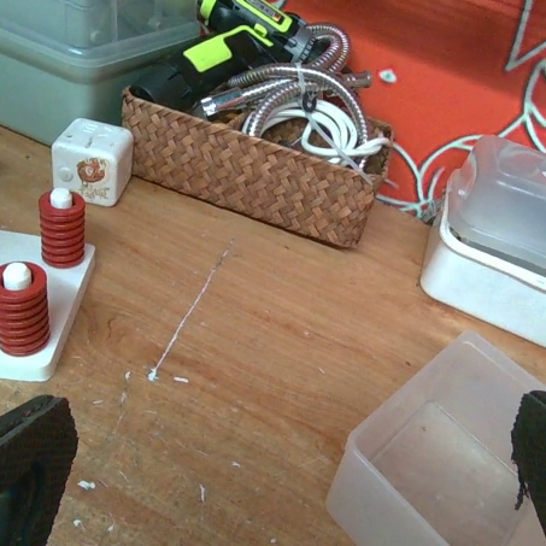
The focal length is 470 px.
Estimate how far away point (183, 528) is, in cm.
24.7
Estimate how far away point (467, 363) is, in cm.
32.2
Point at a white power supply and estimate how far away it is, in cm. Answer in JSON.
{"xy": [93, 151], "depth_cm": 40.0}
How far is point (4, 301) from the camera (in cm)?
25.3
